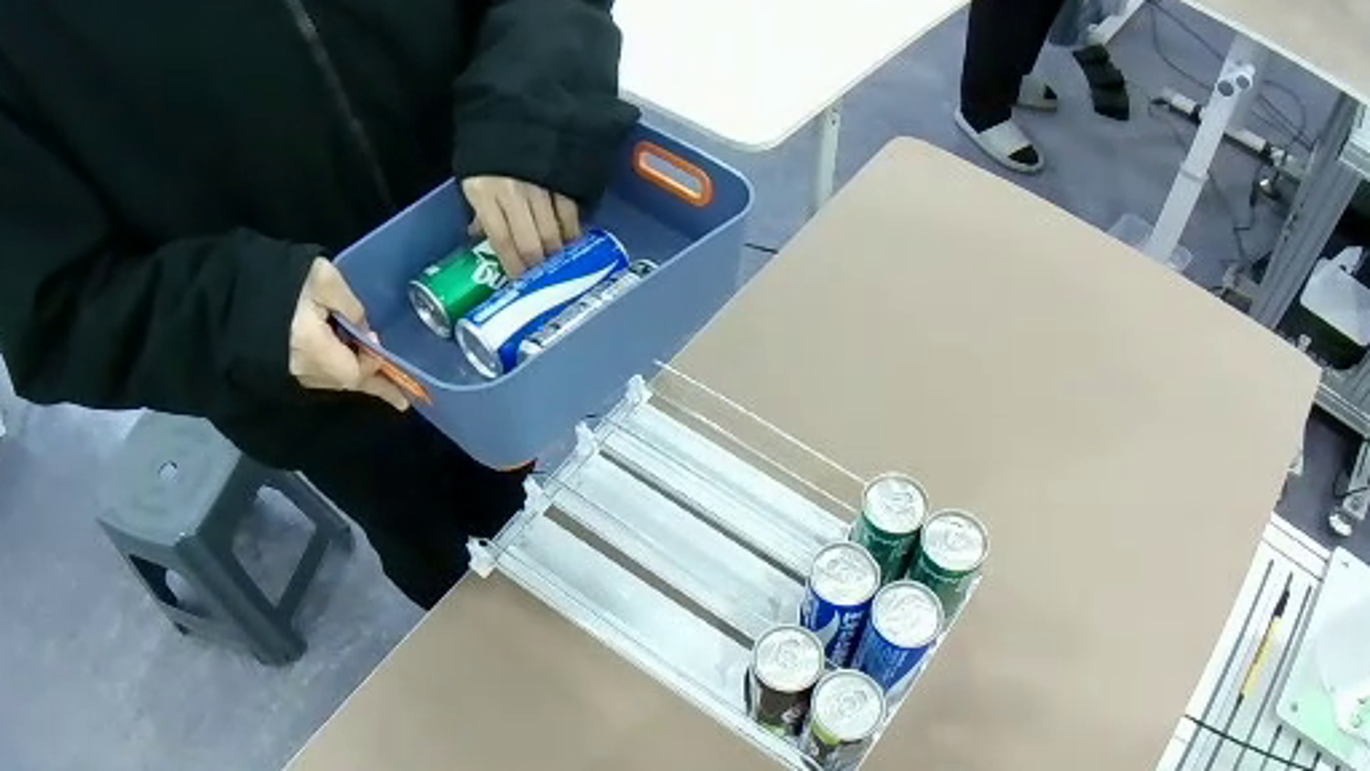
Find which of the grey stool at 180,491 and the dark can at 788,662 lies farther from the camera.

grey stool

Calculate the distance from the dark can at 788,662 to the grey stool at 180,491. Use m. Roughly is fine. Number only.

1.21

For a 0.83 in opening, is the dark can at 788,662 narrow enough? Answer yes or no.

No.

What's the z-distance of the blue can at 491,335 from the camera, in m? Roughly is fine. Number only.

0.70

